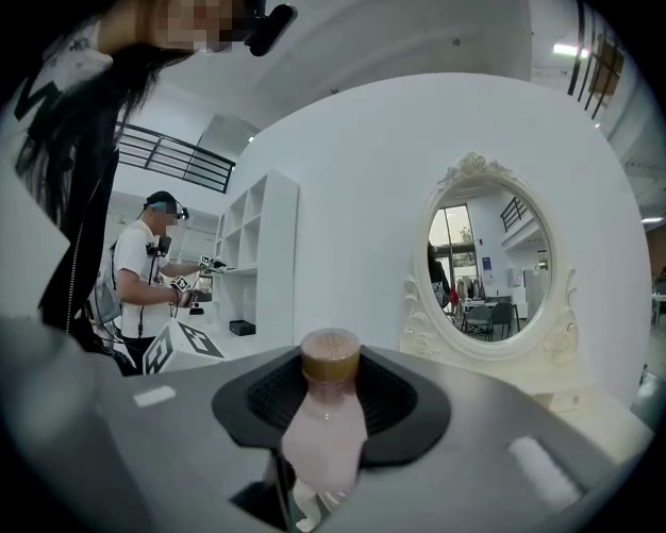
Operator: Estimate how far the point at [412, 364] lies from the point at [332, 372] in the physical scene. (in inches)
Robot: Just about 1.8 inches.
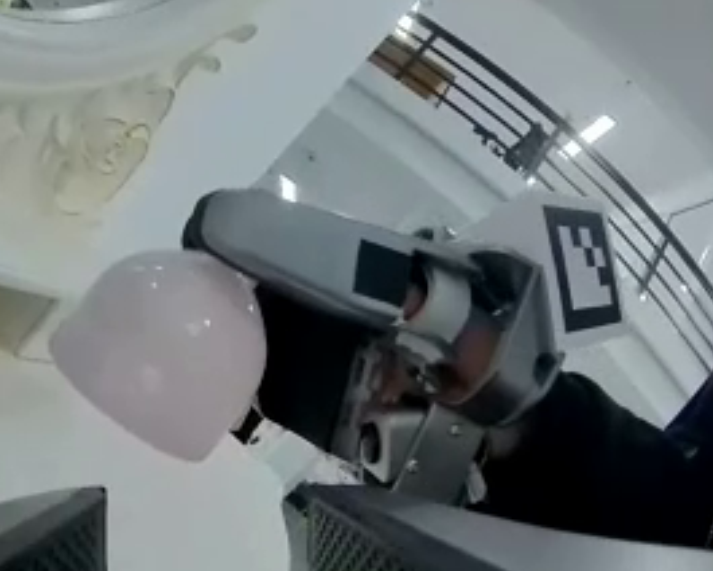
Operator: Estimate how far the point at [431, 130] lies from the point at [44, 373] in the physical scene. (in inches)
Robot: Just about 118.5 inches.
